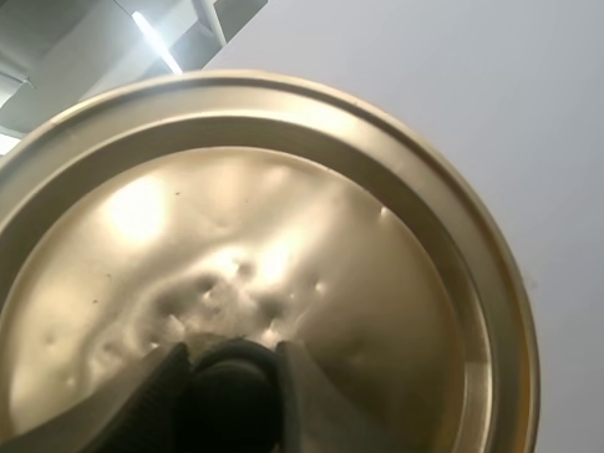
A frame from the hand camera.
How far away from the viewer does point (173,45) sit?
252 centimetres
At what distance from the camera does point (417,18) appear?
41 centimetres
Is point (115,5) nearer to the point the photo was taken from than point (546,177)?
no
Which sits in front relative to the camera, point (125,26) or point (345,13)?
point (345,13)
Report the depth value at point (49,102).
202 centimetres
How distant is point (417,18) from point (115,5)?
184 centimetres
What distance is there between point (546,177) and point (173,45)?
244 centimetres
